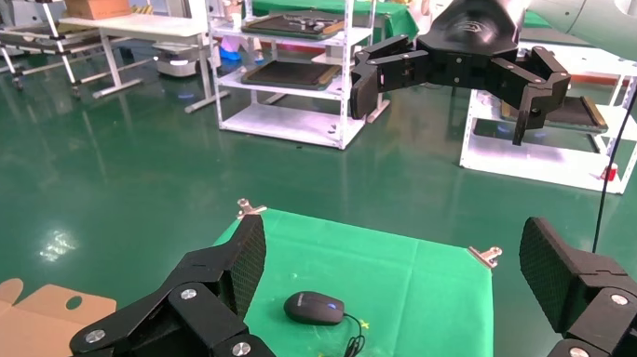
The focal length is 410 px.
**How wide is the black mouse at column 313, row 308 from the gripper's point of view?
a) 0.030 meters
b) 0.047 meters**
b

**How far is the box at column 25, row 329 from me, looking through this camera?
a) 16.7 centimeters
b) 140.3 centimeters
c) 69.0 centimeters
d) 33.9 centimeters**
c

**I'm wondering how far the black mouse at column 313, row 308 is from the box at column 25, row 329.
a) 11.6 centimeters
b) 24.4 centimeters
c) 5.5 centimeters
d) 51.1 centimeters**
d

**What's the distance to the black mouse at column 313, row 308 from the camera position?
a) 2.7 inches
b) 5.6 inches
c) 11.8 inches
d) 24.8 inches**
d

